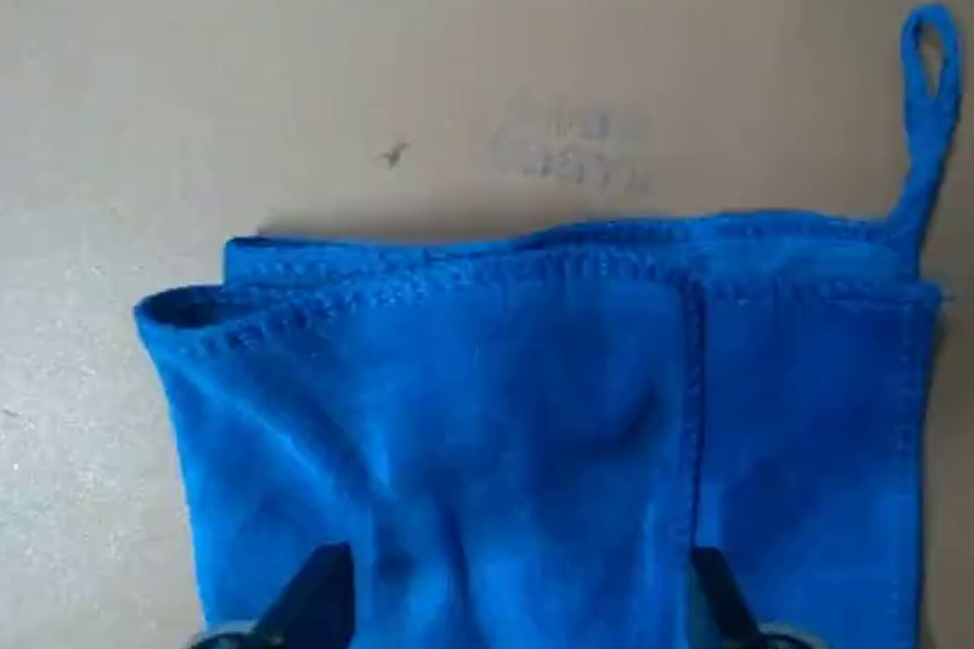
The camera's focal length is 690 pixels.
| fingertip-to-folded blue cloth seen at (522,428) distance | 3 cm |
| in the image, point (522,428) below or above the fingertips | above |
